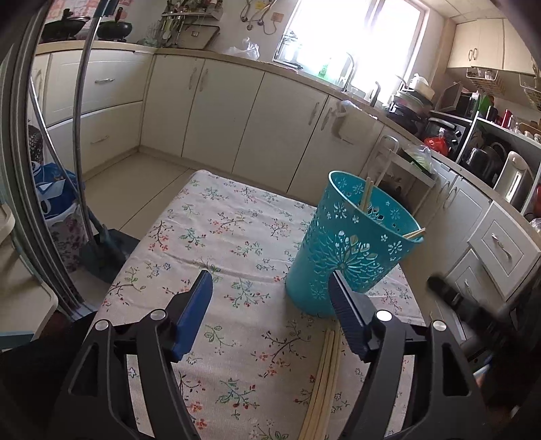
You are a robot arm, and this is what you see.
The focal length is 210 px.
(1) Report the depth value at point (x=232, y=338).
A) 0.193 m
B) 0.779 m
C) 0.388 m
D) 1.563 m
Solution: A
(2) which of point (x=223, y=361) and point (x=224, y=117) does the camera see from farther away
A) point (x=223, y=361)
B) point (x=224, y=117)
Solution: B
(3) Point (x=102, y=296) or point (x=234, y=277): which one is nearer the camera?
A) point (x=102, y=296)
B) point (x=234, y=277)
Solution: B
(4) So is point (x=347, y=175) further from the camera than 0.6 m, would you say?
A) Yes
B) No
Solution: B
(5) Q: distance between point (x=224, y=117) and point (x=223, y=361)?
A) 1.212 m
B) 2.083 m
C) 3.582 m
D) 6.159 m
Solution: A
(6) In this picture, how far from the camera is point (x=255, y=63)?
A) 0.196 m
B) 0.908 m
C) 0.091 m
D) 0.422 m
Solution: B
